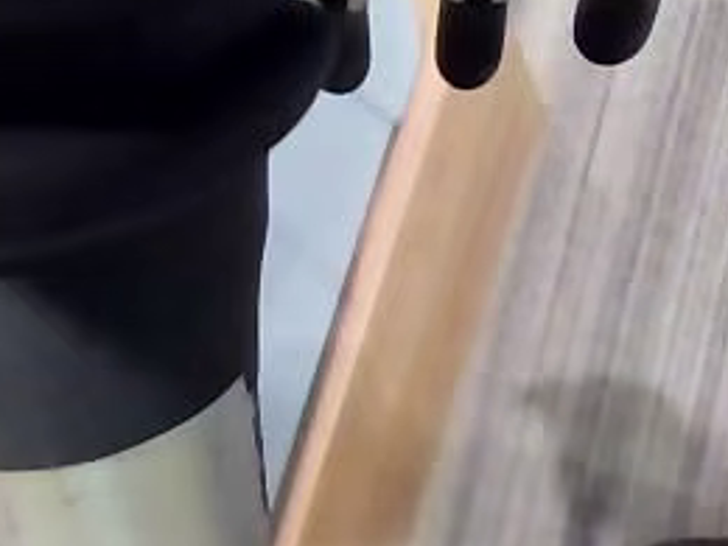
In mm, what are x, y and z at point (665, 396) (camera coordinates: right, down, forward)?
(195, 80, 557)

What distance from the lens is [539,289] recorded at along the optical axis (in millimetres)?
600

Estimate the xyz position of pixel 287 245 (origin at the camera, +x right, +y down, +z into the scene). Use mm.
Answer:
(-33, -12, 355)

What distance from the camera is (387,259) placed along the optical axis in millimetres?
439

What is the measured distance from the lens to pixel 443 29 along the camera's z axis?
176mm

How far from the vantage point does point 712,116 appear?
589 mm

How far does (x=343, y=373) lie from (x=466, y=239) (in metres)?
0.162

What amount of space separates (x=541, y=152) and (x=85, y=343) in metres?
0.589

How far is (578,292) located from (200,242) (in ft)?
1.818

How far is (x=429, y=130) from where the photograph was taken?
451 mm

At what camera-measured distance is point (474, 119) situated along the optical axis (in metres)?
0.517

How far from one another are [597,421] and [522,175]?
0.184 metres

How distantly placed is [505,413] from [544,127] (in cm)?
21.1

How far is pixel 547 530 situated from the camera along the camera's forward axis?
56.2cm

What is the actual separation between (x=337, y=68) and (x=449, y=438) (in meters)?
0.463

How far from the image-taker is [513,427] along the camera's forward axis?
58.5 centimetres

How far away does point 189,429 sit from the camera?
7.2 centimetres

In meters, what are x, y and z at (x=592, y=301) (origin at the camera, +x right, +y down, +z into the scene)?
(0.156, 0.019, 0.586)
